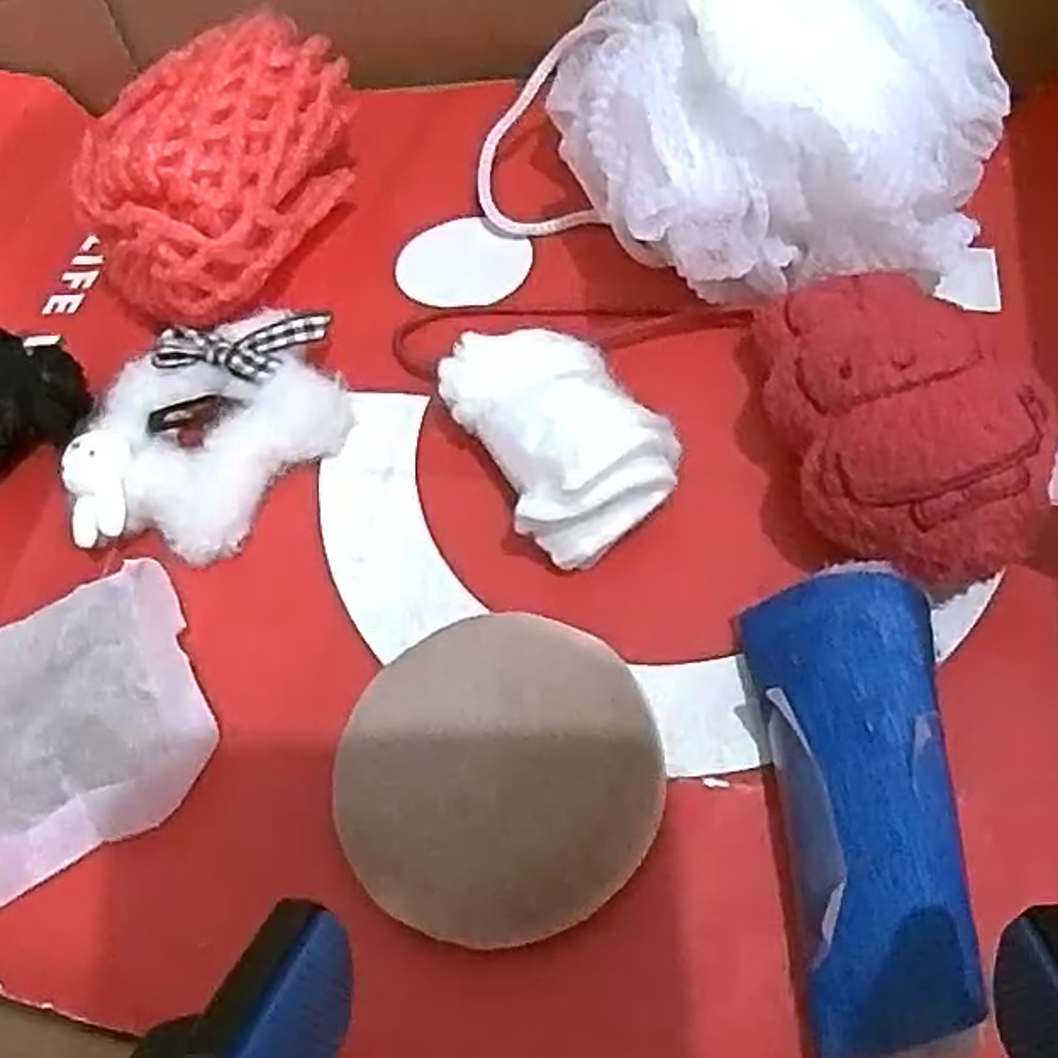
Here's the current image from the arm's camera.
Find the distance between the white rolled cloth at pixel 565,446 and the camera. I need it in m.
Somewhere near 0.170 m.
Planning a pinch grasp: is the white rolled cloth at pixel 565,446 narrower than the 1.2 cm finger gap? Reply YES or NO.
NO
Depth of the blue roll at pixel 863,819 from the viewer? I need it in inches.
I'd say 5.6 in.
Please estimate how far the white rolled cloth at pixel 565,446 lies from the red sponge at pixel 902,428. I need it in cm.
~5.5 cm
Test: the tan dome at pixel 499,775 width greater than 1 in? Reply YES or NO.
YES
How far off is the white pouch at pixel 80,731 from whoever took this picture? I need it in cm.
I'd say 16.0 cm.
